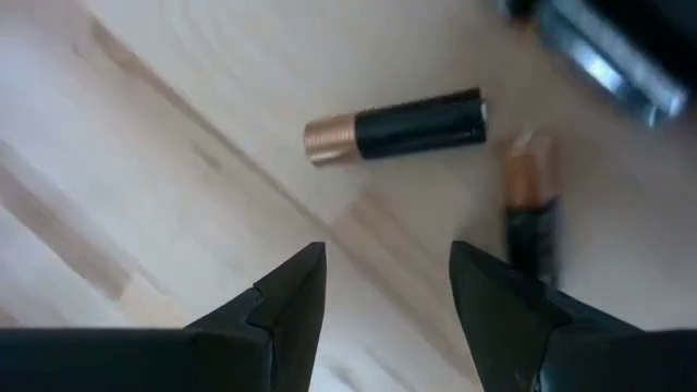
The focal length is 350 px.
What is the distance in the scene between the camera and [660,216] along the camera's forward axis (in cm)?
8.7

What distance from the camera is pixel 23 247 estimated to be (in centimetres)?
19.9

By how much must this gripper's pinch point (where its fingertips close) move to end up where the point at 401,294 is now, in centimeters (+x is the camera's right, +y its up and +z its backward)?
(0.6, -1.4, -1.3)

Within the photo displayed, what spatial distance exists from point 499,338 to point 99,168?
0.553 ft

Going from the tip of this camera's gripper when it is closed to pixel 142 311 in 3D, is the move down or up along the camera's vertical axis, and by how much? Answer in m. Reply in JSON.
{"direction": "down", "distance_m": 0.040}

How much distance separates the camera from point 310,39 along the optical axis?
0.336 ft

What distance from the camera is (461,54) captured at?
0.090 metres

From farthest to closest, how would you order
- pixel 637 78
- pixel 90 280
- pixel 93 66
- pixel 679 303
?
pixel 90 280 > pixel 93 66 > pixel 679 303 > pixel 637 78

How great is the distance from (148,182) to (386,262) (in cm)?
10.4

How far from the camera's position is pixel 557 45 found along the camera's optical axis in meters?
0.078

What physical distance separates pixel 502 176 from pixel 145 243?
0.500ft

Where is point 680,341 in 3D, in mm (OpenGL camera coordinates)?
(35, -15, -38)

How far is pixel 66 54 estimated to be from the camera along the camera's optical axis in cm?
13.7

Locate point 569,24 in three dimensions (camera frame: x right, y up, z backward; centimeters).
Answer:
(4.5, 3.7, -7.3)

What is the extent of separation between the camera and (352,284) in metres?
0.128

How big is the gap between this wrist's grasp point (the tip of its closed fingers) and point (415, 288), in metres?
0.019

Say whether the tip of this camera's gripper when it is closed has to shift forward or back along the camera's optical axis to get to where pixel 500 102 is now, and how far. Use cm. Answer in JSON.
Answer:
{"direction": "back", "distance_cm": 1.8}

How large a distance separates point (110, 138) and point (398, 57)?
0.124 m

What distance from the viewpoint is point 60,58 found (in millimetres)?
139

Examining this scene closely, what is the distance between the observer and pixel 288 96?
111 mm

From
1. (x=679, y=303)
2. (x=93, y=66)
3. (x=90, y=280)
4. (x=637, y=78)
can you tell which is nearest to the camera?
(x=637, y=78)

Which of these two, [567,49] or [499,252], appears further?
[499,252]

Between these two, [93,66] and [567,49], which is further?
[93,66]

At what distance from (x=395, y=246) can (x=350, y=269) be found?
2.0 centimetres

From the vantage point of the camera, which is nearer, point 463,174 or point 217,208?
point 463,174

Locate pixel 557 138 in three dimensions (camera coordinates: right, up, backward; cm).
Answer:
(5.2, 1.6, -8.9)

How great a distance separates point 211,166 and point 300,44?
5.7cm
